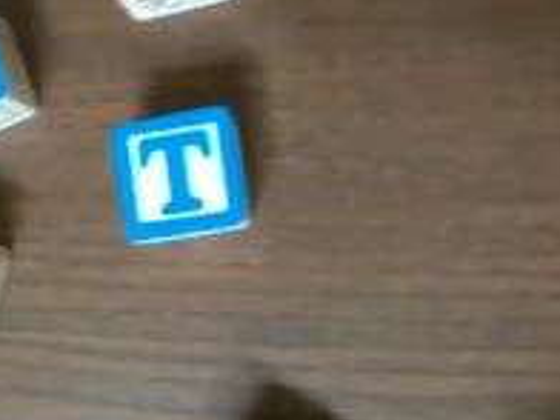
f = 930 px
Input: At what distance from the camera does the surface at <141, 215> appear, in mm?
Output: Approx. 231 millimetres.
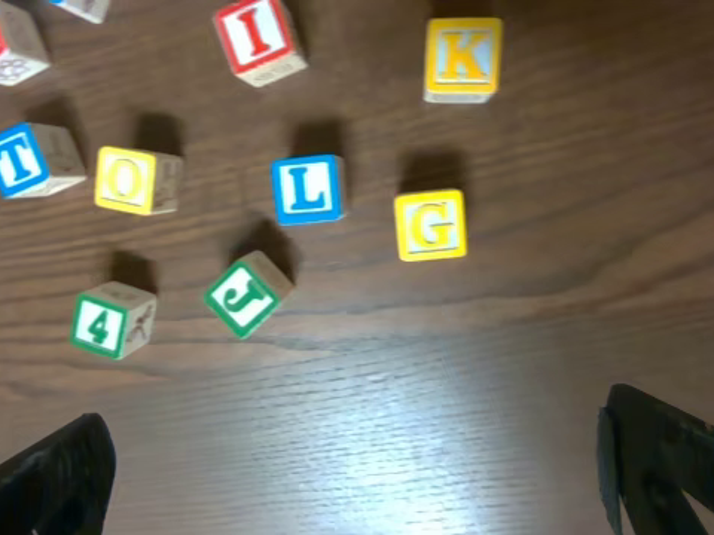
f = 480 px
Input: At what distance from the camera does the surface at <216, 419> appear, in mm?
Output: Approx. 282 millimetres.
